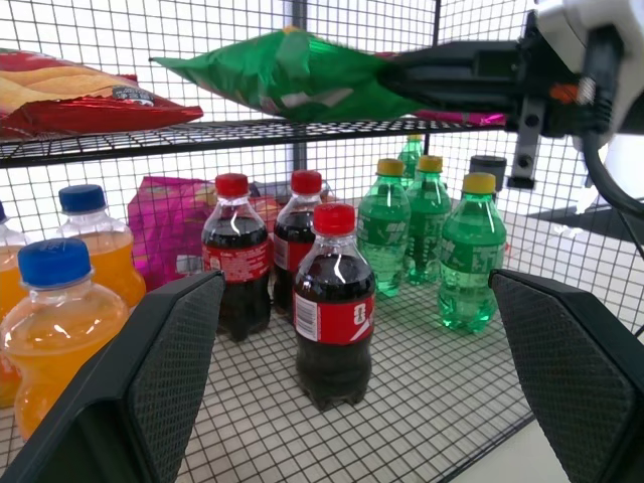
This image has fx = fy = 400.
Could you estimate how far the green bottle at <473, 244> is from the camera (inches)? From the lens, the green bottle at <473, 244> is about 14 in away.
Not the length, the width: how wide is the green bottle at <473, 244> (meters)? The span of the green bottle at <473, 244> from edge to edge is 0.06 m.
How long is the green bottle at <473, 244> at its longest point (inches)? Measured along its longest side, the green bottle at <473, 244> is about 6 in.
